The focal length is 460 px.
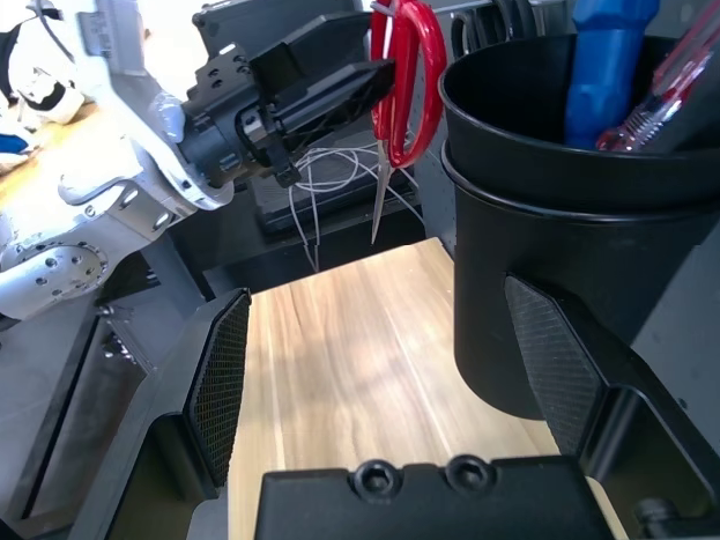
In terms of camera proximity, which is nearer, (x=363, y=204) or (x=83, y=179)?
(x=83, y=179)

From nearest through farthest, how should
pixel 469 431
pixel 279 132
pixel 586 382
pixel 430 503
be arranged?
pixel 430 503, pixel 586 382, pixel 279 132, pixel 469 431

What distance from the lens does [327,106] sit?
0.220m

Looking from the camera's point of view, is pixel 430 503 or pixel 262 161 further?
pixel 262 161

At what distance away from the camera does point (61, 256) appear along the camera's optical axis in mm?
239

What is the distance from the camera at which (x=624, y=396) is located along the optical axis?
0.081 meters

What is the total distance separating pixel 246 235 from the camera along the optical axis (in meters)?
0.957

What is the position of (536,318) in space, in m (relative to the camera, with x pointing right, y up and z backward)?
(0.043, -0.012, -0.112)

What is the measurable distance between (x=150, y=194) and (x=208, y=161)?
3.9cm

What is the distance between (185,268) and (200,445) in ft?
2.018

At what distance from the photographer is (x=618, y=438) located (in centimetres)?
8.4

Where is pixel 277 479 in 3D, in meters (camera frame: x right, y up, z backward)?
(-0.012, -0.030, -0.065)

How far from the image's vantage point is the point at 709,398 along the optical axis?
0.206 m

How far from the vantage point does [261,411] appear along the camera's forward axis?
0.444m

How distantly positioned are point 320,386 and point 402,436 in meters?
0.101

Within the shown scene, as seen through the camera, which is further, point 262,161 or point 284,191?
point 284,191

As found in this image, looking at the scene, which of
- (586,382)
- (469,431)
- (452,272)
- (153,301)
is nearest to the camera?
(586,382)

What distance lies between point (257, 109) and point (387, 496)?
0.664ft

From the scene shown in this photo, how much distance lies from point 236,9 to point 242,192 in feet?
1.299

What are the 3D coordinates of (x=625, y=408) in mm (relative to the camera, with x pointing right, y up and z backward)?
(47, -25, -81)

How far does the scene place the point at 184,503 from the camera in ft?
0.286

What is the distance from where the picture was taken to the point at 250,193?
106.6 centimetres

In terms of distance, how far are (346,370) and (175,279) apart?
0.341m
